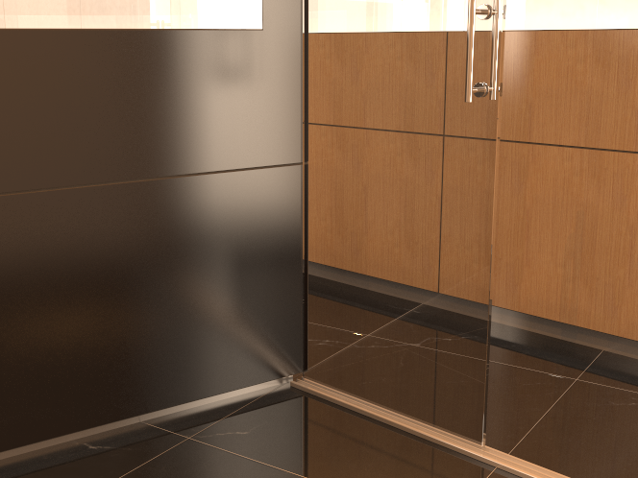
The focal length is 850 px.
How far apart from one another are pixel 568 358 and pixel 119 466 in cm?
208

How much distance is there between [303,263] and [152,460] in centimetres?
99

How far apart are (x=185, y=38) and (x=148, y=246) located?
0.75 m

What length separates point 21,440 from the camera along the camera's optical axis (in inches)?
114

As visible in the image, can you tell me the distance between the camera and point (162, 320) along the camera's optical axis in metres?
3.12

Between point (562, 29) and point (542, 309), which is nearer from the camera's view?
point (562, 29)

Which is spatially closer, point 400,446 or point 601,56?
point 400,446

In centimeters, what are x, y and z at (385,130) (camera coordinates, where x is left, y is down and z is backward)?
(-24, -39, -305)

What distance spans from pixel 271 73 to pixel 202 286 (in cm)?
85

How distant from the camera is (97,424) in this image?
9.99 ft

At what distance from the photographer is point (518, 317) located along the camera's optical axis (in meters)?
4.29

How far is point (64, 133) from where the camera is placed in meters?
2.77

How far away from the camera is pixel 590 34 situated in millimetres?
3735

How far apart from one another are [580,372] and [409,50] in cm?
168

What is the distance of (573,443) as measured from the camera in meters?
3.09

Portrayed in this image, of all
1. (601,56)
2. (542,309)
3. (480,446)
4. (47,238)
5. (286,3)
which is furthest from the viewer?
(542,309)

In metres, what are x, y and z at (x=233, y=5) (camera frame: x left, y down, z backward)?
(0.31, -0.85, -3.06)

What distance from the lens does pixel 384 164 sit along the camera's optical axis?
308 cm

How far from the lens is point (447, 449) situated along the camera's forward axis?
3029 millimetres

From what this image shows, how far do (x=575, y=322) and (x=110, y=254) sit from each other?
7.28ft

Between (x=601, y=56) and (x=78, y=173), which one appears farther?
(x=601, y=56)

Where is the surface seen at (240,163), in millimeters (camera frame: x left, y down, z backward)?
(296, -284, -3197)

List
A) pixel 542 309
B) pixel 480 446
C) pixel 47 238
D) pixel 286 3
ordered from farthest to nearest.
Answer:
pixel 542 309 > pixel 286 3 > pixel 480 446 > pixel 47 238
